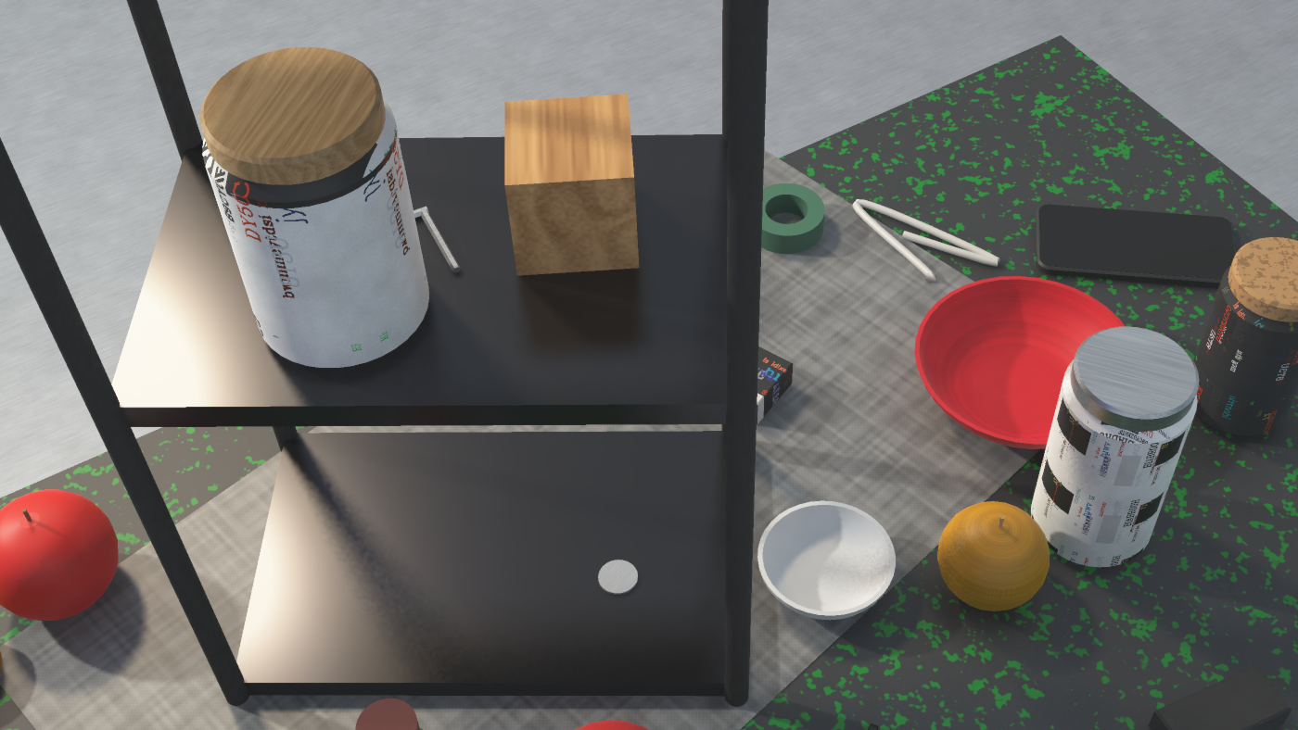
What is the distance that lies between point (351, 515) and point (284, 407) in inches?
11.23

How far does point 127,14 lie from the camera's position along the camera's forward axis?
2785 mm

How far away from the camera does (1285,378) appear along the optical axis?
1.002 metres

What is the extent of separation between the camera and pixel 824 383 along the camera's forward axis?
109.3 centimetres

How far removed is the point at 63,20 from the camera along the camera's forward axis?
2779 millimetres

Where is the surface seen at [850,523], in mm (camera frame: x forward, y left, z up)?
(999, -127, -100)

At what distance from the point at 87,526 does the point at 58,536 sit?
19 millimetres

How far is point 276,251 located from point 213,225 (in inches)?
5.83

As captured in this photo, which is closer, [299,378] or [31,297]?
[299,378]

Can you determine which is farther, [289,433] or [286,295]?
[289,433]

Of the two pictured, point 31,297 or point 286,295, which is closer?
point 286,295

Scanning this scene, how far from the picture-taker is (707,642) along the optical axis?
3.102 ft

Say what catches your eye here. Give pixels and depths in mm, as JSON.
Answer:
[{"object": "phone", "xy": [1133, 245], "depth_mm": 1159}, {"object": "hex key", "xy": [438, 237], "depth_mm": 805}]

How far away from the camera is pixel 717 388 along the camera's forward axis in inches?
29.08

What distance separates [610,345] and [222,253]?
8.27 inches

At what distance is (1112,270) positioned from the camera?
1.143 metres

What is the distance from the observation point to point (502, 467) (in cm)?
103.6

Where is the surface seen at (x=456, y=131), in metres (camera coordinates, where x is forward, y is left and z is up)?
(2.551, 0.309, 0.376)
